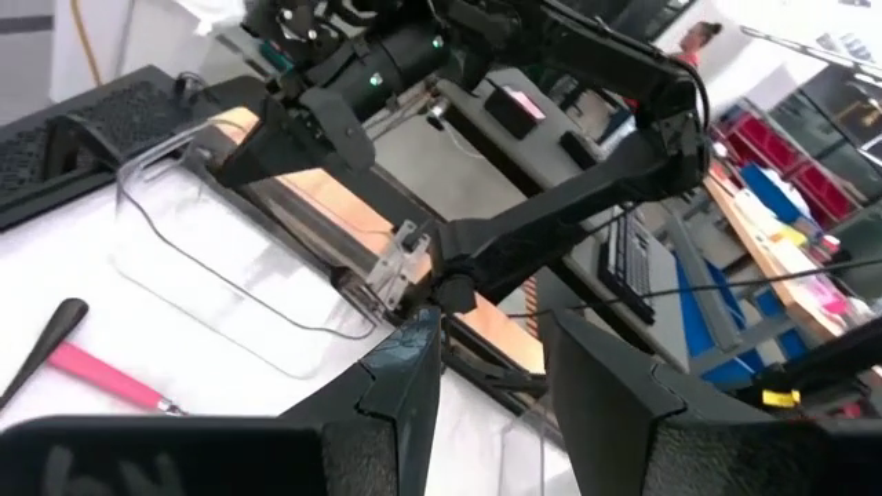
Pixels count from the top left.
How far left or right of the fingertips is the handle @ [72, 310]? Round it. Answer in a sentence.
Measured left/right from the fingertips, the handle @ [72, 310] sits 32 cm left.
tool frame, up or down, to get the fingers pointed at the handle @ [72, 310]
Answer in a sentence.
In the end effector's frame, the vertical direction toward the handle @ [72, 310] is down.
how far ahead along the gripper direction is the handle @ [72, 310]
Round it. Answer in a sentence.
Depth-wise, along the approach, the handle @ [72, 310] lies in front of the fingers by 23 cm.
